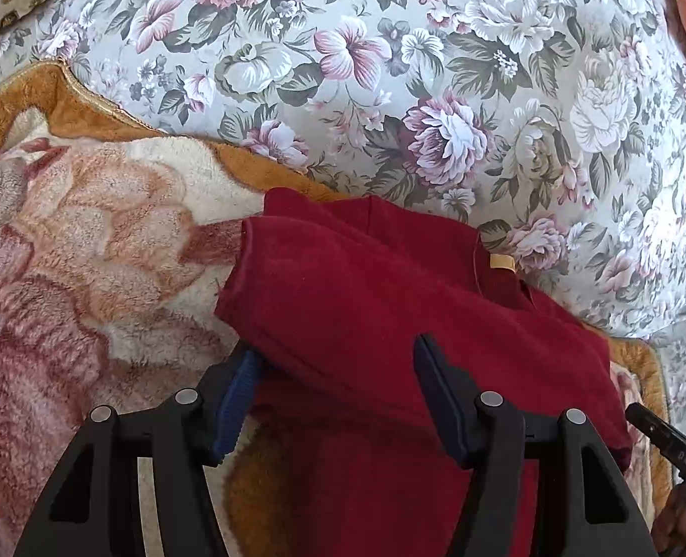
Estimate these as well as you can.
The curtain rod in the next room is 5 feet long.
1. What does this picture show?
A black two-fingered gripper is held over a partly folded dark red garment lying on a plush blanket, with floral fabric behind it.
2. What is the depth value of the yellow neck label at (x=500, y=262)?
Looks like 11.0 inches.
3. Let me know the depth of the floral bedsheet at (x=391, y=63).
Maybe 8.1 inches.
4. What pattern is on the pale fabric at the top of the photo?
It has a pattern of pink and white flowers with grey-green leaves.
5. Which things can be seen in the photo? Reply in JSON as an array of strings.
["dark red garment", "floral fabric", "plush blanket", "black gripper fingers", "small yellowish label"]
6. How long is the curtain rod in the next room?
The curtain rod is 5 feet long.
